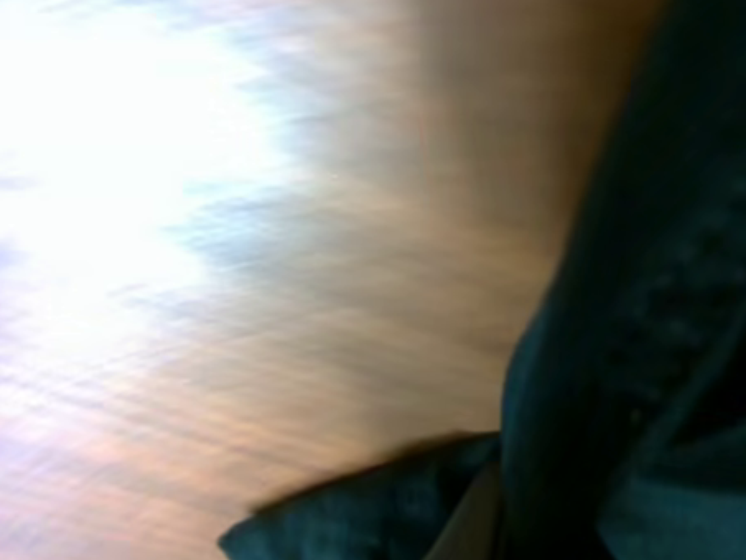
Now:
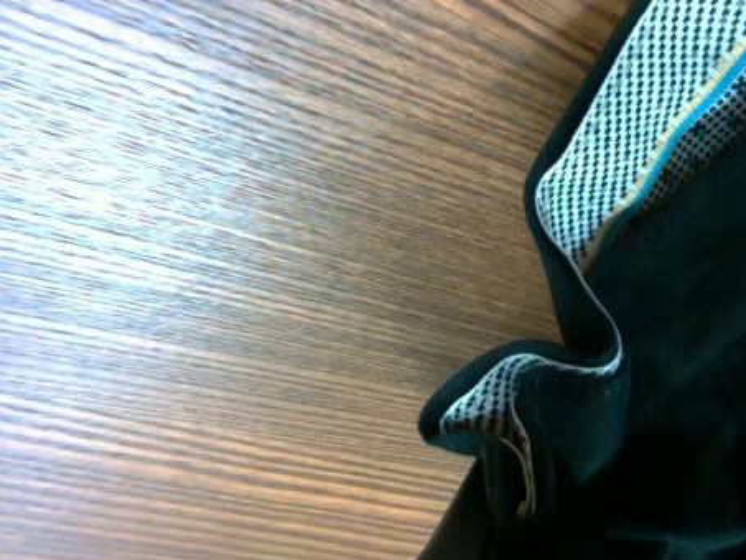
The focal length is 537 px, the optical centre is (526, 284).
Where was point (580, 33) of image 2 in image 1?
moved
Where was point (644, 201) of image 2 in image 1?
moved
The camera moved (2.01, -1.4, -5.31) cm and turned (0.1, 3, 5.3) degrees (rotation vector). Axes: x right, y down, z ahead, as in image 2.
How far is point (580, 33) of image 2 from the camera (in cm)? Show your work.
In image 1: it moved, so can't triangulate
Depth: about 8.7 cm
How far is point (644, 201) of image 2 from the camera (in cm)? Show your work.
In image 1: it moved, so can't triangulate
Depth: about 10.3 cm
